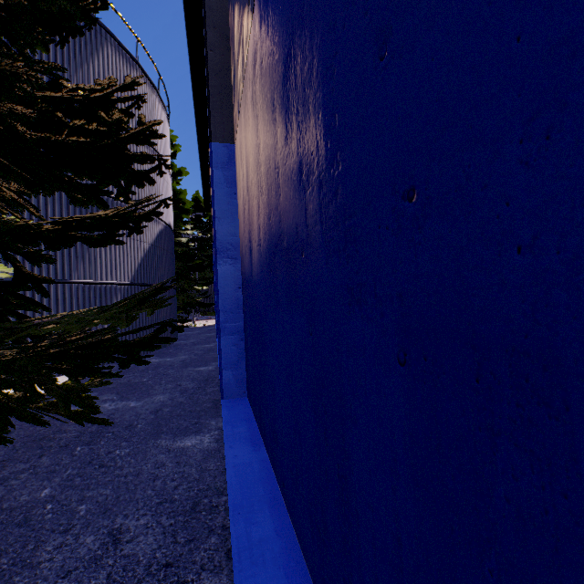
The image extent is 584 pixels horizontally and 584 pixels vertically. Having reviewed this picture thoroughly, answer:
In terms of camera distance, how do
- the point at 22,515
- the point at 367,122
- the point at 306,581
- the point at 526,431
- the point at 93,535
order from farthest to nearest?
the point at 22,515 > the point at 93,535 > the point at 306,581 > the point at 367,122 > the point at 526,431

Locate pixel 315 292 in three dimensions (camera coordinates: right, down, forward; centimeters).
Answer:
(13, 0, 163)

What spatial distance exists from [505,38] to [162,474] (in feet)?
13.9

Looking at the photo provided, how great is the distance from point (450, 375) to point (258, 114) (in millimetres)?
3270

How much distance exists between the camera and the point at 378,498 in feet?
3.50

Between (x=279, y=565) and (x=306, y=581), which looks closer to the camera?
(x=306, y=581)

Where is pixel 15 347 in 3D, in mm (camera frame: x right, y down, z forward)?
(-1045, 209, 1105)

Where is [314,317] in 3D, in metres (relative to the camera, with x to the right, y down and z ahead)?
(0.13, 0.14, 1.66)

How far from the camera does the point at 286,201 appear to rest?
85.1 inches

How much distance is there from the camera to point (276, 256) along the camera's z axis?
2.55 m

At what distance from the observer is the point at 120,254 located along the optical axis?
10711 mm

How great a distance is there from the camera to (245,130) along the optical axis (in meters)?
4.17

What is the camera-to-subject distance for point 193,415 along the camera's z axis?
5.04m

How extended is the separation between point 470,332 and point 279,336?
202 centimetres

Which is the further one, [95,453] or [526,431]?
[95,453]

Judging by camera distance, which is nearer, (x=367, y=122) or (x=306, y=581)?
(x=367, y=122)

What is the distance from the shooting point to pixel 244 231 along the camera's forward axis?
16.3 ft

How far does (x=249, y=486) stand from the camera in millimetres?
2969

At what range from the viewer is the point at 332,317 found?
141cm

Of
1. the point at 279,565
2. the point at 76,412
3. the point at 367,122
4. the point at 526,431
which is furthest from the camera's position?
the point at 76,412

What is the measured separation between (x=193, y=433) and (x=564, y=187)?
487 cm

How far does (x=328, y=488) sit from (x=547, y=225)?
1.59 m

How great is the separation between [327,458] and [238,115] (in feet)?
17.5
